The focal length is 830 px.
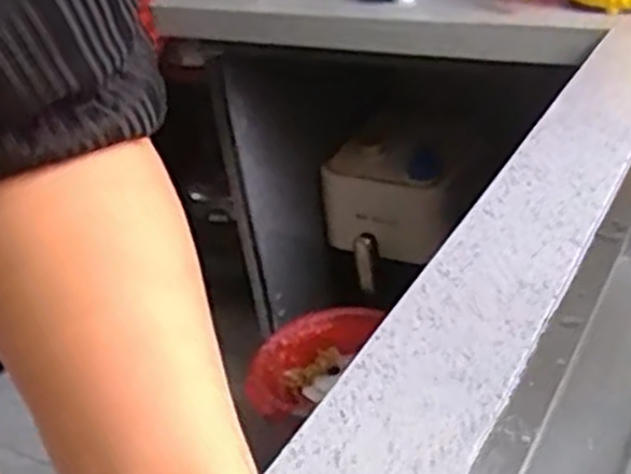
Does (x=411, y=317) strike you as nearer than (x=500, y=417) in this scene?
No

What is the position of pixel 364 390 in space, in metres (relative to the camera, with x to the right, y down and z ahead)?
(0.025, 0.078, 0.417)

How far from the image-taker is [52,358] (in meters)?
0.271

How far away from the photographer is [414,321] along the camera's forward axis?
1.507 ft

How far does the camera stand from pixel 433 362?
1.406 feet

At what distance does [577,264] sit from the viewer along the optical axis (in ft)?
1.594

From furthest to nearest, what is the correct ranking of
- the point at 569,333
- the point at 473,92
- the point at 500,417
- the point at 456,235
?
the point at 473,92 > the point at 456,235 > the point at 569,333 > the point at 500,417

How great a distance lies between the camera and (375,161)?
4.433 ft

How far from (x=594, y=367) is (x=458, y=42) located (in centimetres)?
43.1

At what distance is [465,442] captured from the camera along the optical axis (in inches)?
14.76

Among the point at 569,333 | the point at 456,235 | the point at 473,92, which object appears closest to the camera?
the point at 569,333

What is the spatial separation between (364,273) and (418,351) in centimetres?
92.5

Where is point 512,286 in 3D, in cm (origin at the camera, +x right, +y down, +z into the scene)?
(11.6, 2.9, 47.8)

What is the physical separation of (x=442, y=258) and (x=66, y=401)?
30.1 centimetres

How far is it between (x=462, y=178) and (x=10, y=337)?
1.017 metres

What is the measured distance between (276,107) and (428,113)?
0.966ft

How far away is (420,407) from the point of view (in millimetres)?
398

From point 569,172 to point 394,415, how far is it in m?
0.270

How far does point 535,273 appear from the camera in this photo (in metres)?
0.484

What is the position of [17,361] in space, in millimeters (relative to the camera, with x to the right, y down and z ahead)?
(-100, 42, 286)

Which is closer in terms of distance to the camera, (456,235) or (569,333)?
(569,333)

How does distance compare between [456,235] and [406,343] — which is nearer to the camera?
[406,343]

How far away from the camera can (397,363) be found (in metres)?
0.431
